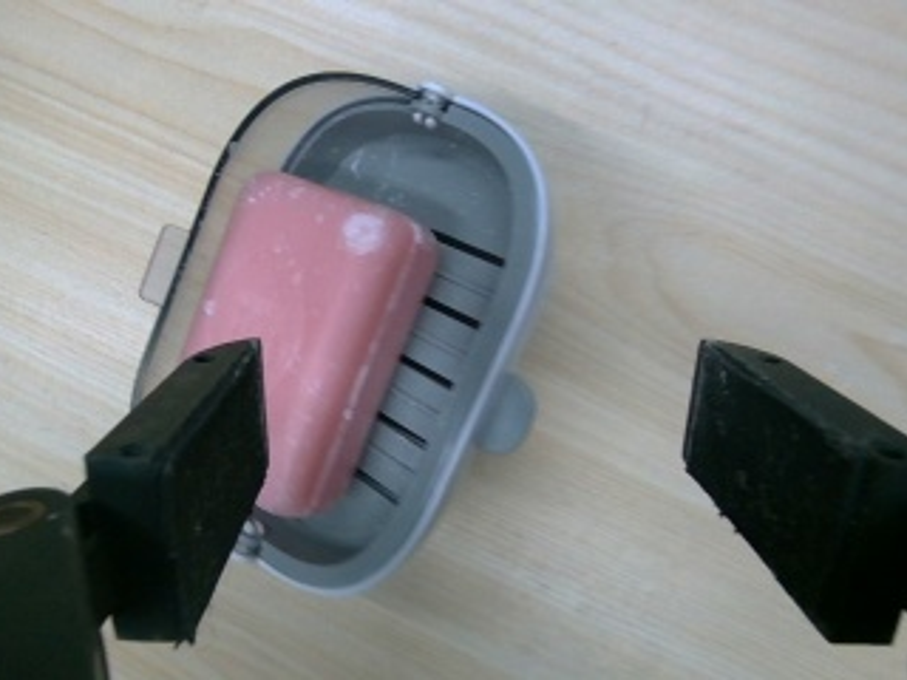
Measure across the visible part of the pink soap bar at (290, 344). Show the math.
True span ≈ 5.7 cm
Opposite edges: (200, 308), (387, 383)
Span in pixels = sqrt((387 - 200)^2 + (383 - 308)^2) = 201 px
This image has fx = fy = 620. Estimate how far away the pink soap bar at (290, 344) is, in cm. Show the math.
Distance from the camera = focal length * true span / span in pixels = 620 * 5.7 / 201 = 17.6 cm
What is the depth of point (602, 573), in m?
0.205
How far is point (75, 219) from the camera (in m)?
0.208
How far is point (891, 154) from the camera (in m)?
0.183
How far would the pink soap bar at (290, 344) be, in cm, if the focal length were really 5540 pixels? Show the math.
Distance from the camera = focal length * true span / span in pixels = 5540 * 5.7 / 201 = 157.1 cm
